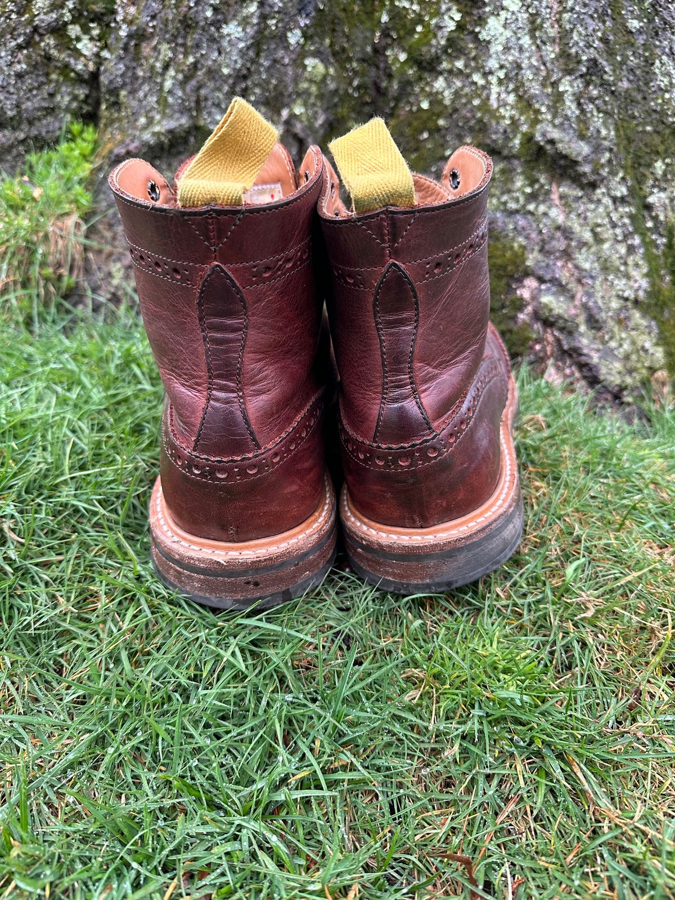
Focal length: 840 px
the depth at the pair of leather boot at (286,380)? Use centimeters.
Approximately 36.0 centimeters
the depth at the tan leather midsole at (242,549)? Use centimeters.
Approximately 37.2 centimeters
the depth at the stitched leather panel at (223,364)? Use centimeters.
Approximately 34.1 centimeters
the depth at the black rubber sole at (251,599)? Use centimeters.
Approximately 37.9 centimeters
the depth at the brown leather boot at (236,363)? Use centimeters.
Approximately 34.1 centimeters
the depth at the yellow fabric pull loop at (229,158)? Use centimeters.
Approximately 33.4 centimeters
